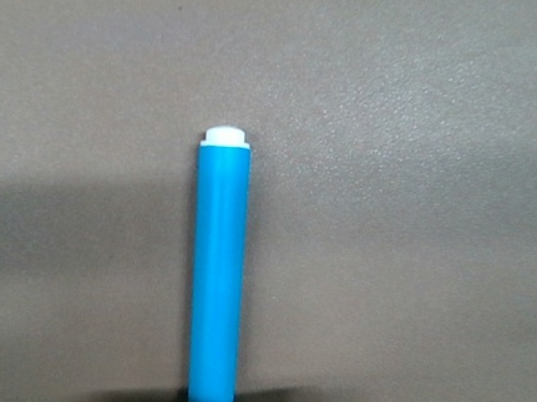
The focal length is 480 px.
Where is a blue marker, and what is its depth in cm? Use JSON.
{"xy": [223, 171], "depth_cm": 14.2}
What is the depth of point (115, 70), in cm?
14.9
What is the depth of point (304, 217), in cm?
15.9
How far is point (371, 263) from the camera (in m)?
0.163
